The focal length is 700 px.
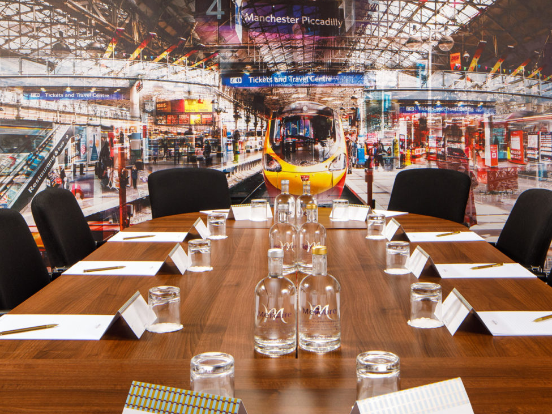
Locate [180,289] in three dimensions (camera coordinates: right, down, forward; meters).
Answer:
(-0.33, 0.29, 2.42)

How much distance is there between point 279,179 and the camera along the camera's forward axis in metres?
5.80

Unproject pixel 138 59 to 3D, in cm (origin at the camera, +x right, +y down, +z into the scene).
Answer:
(-106, -114, 552)

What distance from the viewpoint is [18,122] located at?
219 inches

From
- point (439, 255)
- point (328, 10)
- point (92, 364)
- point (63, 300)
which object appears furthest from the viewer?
point (328, 10)

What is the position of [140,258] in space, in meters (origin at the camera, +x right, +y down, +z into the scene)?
(-0.59, 0.23, 3.04)

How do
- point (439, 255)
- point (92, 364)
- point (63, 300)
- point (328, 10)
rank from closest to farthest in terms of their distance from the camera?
point (92, 364) < point (63, 300) < point (439, 255) < point (328, 10)

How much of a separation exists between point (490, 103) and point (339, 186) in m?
1.36

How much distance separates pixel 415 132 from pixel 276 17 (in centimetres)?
143

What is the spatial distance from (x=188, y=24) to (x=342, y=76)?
1274mm

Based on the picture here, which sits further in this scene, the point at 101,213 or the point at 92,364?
the point at 101,213

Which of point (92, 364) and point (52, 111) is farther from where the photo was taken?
point (52, 111)

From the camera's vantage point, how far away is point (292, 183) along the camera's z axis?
576cm

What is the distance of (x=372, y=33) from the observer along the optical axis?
5.51 m

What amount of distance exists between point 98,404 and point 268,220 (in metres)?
2.92

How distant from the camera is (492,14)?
5.41 metres

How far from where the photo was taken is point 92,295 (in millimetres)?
2359

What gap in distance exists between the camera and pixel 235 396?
1.41m

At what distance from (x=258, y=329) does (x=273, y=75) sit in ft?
13.4

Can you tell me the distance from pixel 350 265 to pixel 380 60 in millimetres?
3141

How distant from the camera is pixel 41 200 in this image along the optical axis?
11.0 feet

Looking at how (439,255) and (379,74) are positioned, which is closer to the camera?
(439,255)

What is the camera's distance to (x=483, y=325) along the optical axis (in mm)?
1837
